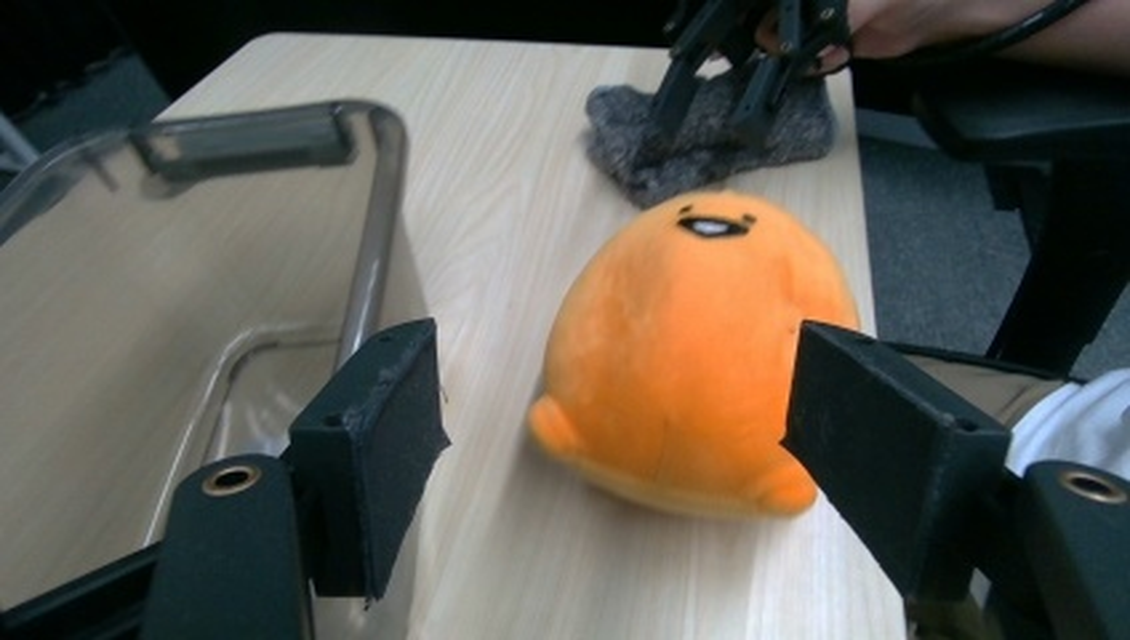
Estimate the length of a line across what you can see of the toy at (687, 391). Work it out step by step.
Actual span ≈ 13.3 cm
Endpoints: (658, 509), (737, 193)
Apparent span = √((737 - 658)² + (509 - 193)²) = 326 px
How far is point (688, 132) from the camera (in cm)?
38.7
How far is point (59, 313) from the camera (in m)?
0.245
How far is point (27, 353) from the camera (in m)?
0.229
